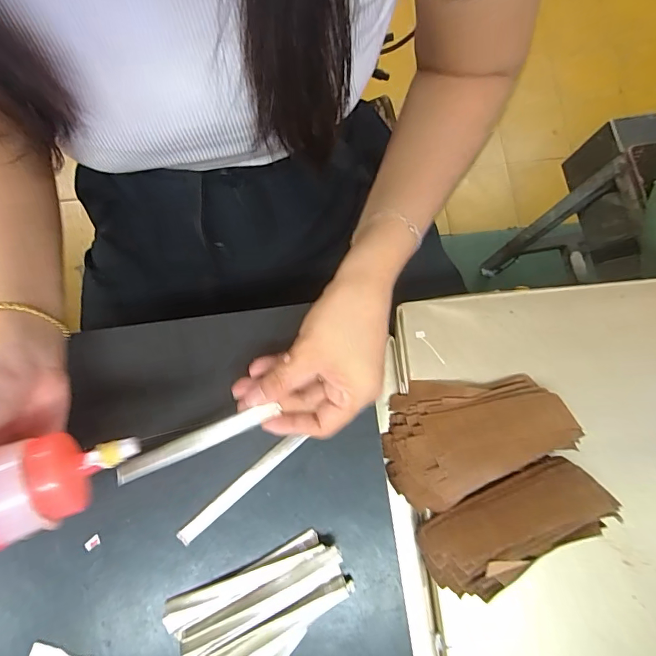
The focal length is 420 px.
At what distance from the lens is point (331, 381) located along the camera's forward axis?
271 mm

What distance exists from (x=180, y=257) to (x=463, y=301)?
279mm

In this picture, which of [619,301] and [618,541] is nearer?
[618,541]

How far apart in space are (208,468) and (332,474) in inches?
3.72

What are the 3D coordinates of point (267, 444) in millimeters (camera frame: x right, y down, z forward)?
(-48, 91, 321)

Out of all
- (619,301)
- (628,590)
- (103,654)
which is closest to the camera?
(103,654)

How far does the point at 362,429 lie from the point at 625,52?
1.873 metres

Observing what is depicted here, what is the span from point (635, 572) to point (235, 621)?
1.030 ft

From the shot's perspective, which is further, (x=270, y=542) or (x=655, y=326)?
(x=655, y=326)

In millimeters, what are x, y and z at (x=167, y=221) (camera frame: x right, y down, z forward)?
(-161, -105, 419)

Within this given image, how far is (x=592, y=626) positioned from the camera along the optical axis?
0.330 meters

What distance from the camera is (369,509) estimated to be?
319 millimetres

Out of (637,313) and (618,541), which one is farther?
(637,313)

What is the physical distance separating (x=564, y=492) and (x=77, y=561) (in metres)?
0.359

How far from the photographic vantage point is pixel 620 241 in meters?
0.758

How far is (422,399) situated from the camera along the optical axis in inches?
13.82

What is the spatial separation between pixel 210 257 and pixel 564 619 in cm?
43.7

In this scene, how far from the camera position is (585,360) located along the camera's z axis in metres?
0.386

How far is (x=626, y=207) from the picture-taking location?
72.7 centimetres

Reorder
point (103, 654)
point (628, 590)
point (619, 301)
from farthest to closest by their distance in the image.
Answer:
point (619, 301) → point (628, 590) → point (103, 654)

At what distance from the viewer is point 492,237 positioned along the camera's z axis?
4.172 feet

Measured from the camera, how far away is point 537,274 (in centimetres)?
112.9

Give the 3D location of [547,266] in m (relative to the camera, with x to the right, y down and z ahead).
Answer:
(0.546, -0.150, 1.112)
